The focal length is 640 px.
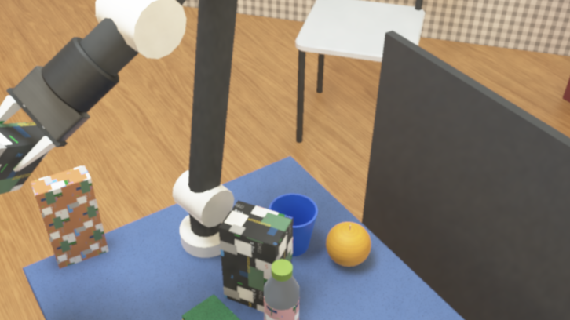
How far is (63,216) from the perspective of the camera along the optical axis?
104.0 cm

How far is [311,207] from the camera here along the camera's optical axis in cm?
112.1

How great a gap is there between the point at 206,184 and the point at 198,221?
0.083 metres

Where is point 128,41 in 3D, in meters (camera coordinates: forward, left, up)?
(0.716, 0.175, 0.133)

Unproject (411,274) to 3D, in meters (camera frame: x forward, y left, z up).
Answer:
(1.105, -0.218, -0.196)

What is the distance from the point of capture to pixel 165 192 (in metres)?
2.405

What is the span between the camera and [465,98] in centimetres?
119.6

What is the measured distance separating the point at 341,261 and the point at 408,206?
0.436 meters

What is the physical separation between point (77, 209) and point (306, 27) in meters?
1.575

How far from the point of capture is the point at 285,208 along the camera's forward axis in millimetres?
1141

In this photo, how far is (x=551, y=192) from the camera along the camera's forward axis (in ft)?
3.621

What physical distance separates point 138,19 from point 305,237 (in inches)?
20.96

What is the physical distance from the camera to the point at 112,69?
73.7 cm

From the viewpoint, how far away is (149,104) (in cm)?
284.8

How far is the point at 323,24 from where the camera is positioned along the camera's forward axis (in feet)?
8.091

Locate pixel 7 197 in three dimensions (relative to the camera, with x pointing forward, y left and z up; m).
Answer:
(2.375, 1.040, -0.140)

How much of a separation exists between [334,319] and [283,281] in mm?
174
